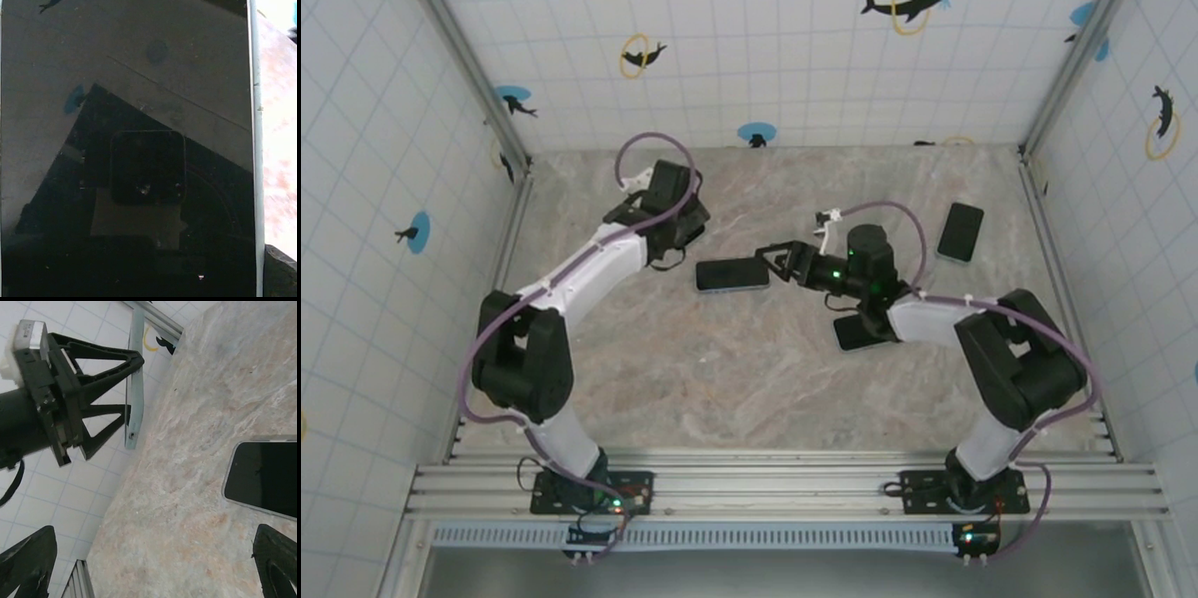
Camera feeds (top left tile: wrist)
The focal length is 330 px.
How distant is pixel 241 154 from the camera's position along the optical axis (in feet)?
0.299

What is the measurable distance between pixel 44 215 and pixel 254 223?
5.7 centimetres

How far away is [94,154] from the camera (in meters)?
0.089

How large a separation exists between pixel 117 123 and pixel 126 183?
0.017 meters

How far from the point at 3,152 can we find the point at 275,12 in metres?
0.390

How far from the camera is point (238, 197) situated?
91 mm

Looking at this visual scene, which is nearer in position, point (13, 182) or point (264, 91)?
point (13, 182)

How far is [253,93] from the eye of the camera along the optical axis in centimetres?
9.3

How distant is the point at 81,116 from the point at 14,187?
26mm

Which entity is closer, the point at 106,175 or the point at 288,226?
the point at 106,175

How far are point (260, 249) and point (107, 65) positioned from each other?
0.066 metres

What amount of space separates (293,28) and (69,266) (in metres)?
0.405

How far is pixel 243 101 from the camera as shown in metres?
0.092

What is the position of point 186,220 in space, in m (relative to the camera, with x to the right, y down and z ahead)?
(0.010, 0.020, 0.090)

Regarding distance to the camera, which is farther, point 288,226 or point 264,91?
point 264,91

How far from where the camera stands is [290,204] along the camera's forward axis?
332 millimetres

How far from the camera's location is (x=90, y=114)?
90 mm

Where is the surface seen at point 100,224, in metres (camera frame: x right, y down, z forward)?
(-0.013, 0.021, 0.087)

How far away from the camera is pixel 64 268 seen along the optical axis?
0.085m

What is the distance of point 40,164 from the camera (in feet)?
0.285

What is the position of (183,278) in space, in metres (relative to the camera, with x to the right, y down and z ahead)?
(0.009, 0.035, 0.087)

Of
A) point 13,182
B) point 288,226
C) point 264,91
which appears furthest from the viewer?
point 264,91

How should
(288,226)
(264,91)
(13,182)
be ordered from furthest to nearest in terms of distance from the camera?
(264,91) → (288,226) → (13,182)
